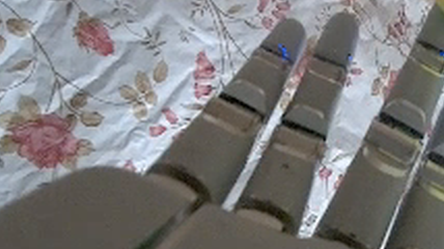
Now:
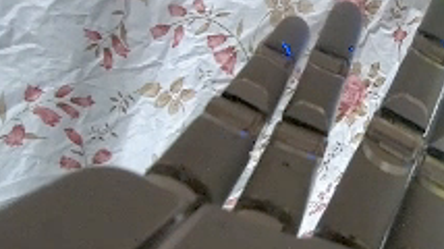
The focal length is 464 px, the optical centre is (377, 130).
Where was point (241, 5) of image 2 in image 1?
hidden
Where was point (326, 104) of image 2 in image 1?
on the gripper
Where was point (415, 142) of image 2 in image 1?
moved
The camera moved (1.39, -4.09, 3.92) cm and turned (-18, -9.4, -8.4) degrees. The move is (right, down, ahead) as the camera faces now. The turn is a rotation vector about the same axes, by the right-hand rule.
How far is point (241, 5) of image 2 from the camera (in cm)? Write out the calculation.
Match in image 1: hidden, so can't triangulate
Estimated depth ≈ 56.7 cm
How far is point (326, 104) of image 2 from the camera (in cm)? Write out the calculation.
Match in image 1: it moves with the camera, so can't triangulate
Estimated depth ≈ 13.4 cm
